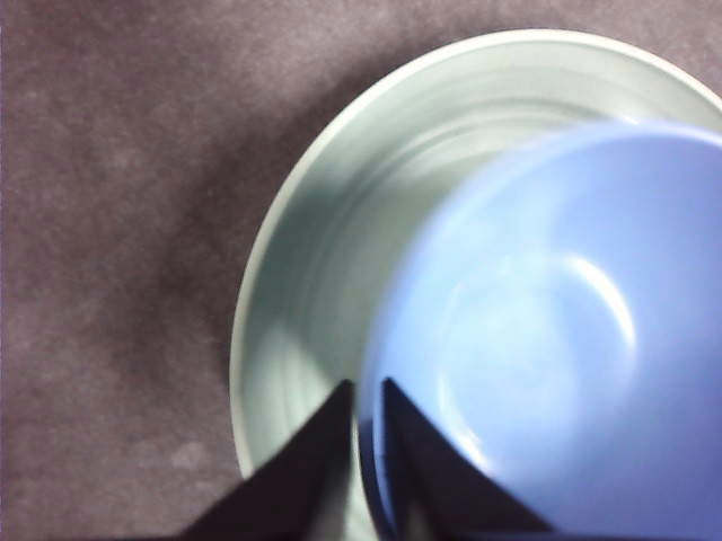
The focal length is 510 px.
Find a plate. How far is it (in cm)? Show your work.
Location: (327, 249)
Opposite edges: (233, 336), (632, 47)
Size in pixels = √((632 - 233)² + (336 - 47)²) = 493 px
Actual size ≈ 16.5 cm
Distance from the camera = focal length × actual size / size in pixels = 510 × 16.5 / 493 = 17.1 cm
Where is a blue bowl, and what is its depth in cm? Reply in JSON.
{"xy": [540, 338], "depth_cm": 16.1}
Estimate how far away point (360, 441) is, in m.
0.104
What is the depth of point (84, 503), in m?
0.147
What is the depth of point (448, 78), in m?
0.163
